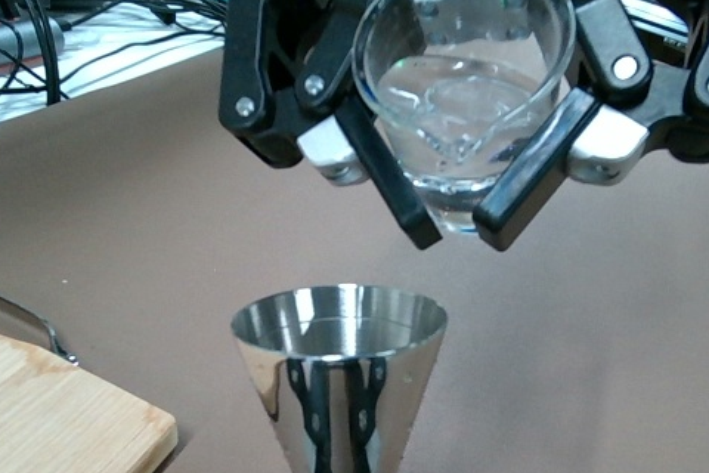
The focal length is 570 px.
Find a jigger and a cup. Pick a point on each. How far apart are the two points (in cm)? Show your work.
Jigger: at (368, 382), depth ~ 10.9 cm
Cup: at (463, 46), depth ~ 15.0 cm
Offset across the image ~ 8.6 cm
Depth offset = 15.0 - 10.9 = 4.1 cm
Distance = sqrt(offset across the image**2 + depth offset**2) = sqrt(8.6**2 + 4.1**2) = 9.5 cm
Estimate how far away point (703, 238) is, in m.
0.53
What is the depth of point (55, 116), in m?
0.45
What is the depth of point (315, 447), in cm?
11.6
